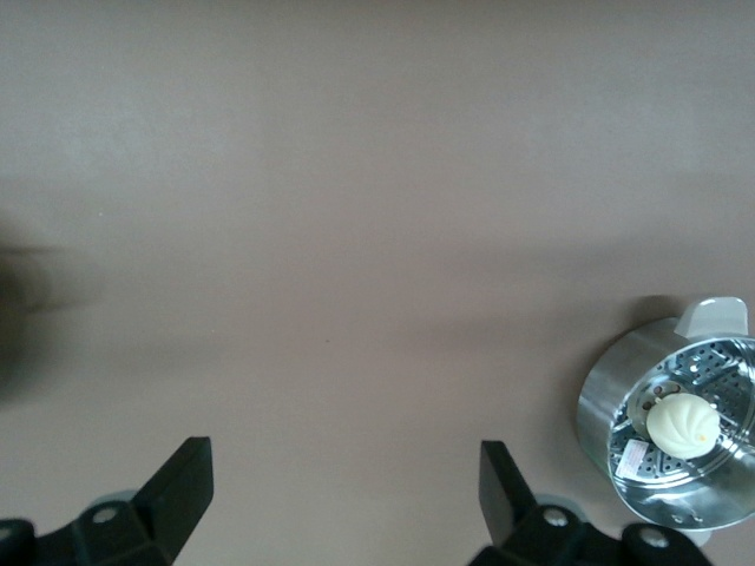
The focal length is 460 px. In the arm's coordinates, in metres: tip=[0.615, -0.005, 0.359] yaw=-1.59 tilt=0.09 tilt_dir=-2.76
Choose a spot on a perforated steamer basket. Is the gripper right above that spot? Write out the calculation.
Perforated steamer basket: at (602, 413)
Spot straight below the gripper: (356, 275)
Offset right in the picture ≈ 0.276 m
Offset up in the picture ≈ -0.159 m
Picture right, in the arm's axes = (cos(yaw), sin(yaw)) = (cos(-1.59), sin(-1.59)) = (-0.019, -1.000)
Picture up, in the arm's axes = (-sin(yaw), cos(yaw)) = (1.000, -0.019)
Move = offset right × picture right + offset up × picture up = 0.276 × (-0.019, -1.000) + (-0.159) × (1.000, -0.019) = (-0.164, -0.273) m
New position = tip + move = (0.615, -0.005) + (-0.164, -0.273) = (0.451, -0.278) m
Length of the move = √((-0.164)² + (-0.273)²) = 0.318 m
Lined up (within 0.02 m)? 0.318 ≥ 0.02, so no
